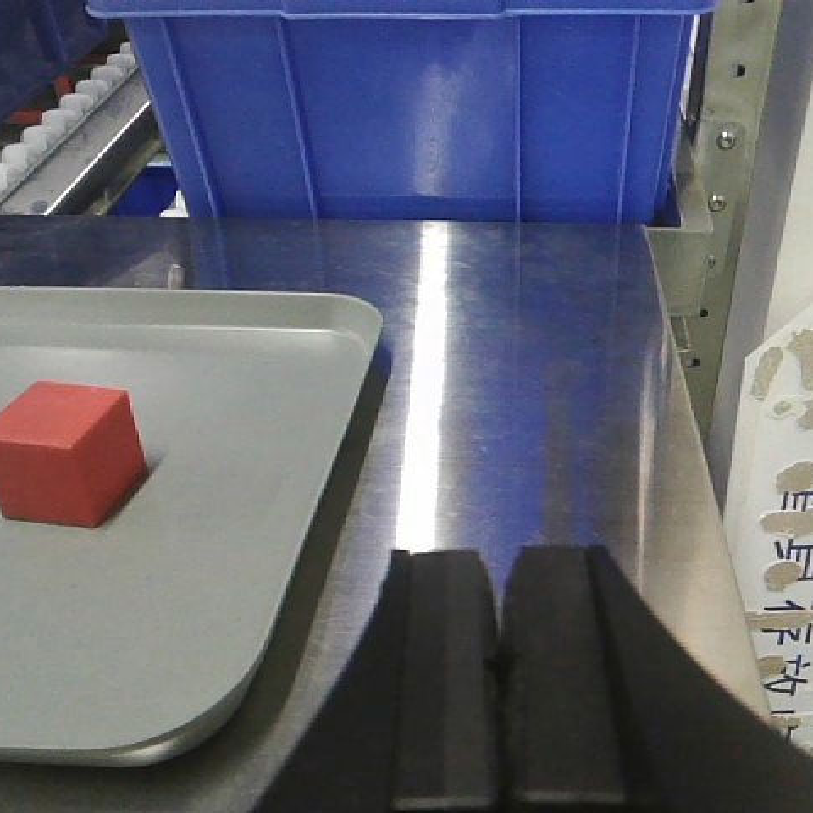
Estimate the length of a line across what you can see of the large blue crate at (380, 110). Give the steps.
Physical size ≈ 31.0 cm
Opposite edges: (156, 110), (678, 110)
Size in pixels = 678 - 156 = 522 px
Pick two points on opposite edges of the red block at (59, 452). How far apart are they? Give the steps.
Physical size ≈ 4.8 cm
Opposite edges: (52, 523), (67, 383)
Size in pixels = √((67 - 52)² + (523 - 383)²) = 141 px
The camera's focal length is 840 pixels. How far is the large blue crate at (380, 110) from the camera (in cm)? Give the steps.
Distance = focal length · physical size / size in pixels = 840 · 31.0 / 522 = 49.9 cm
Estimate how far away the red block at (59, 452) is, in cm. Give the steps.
Distance = focal length · physical size / size in pixels = 840 · 4.8 / 141 = 28.6 cm
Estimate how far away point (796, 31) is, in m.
0.679
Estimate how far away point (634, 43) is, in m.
0.469
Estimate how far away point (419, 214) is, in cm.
54.8
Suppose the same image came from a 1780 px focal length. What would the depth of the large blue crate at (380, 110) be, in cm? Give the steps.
Distance = focal length · physical size / size in pixels = 1780 · 31.0 / 522 = 105.7 cm
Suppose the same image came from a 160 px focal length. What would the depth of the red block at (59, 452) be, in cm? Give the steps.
Distance = focal length · physical size / size in pixels = 160 · 4.8 / 141 = 5.4 cm
